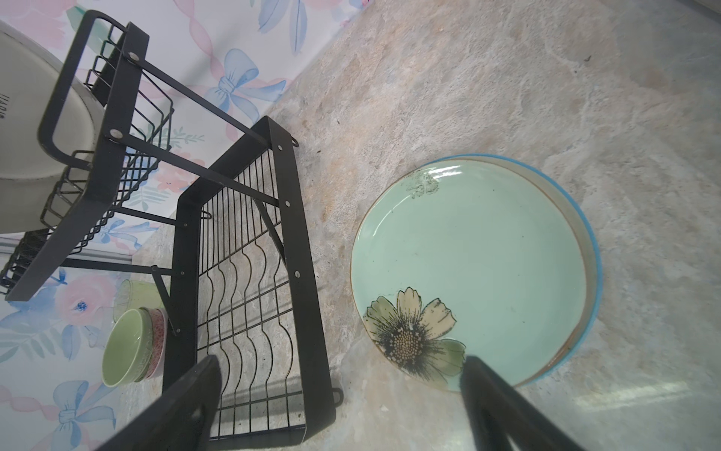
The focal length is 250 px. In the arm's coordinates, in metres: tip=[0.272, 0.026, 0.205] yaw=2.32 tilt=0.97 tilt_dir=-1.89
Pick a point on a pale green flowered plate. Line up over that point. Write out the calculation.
Pale green flowered plate: pixel (477, 260)
Where the gripper would land: (448, 339)
Error right in the picture ≈ 0.034 m
Error up in the picture ≈ 0.067 m
Picture right, in the arm's axes = (cos(yaw), sin(yaw)) = (cos(2.32), sin(2.32)) = (-0.681, 0.732)
Picture up, in the arm's axes = (-sin(yaw), cos(yaw)) = (-0.732, -0.681)
Move = error right · picture right + error up · picture up = 0.034 · (-0.681, 0.732) + 0.067 · (-0.732, -0.681) = (-0.072, -0.021) m
Target = tip + move = (0.272, 0.026) + (-0.072, -0.021) = (0.200, 0.005) m
Length of the move = √((-0.072)² + (-0.021)²) = 0.075 m
Lined up before the move (within 0.02 m)? 0.075 ≥ 0.02, so no
